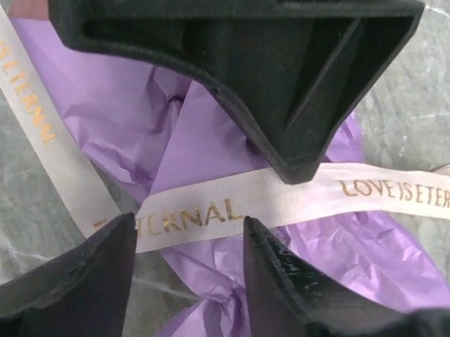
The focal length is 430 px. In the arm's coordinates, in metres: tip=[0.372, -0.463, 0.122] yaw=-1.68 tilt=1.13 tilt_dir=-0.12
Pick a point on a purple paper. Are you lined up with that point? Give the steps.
Purple paper: pixel (149, 126)
Spot straight below the gripper: (189, 236)
Gap right in the image ≈ -0.021 m
Gap up in the image ≈ 0.058 m
Image right, in the arm's axes = (cos(yaw), sin(yaw)) = (cos(-1.68), sin(-1.68)) = (-0.109, -0.994)
Image up, in the arm's axes = (-sin(yaw), cos(yaw)) = (0.994, -0.109)
Move = gap right · image right + gap up · image up = -0.021 · (-0.109, -0.994) + 0.058 · (0.994, -0.109) = (0.060, 0.015) m
Target = tip + move = (0.372, -0.463) + (0.060, 0.015) = (0.432, -0.448) m
Distance to move = √(0.060² + 0.015²) = 0.062 m
Lined up (within 0.02 m)? 0.062 ≥ 0.02, so no
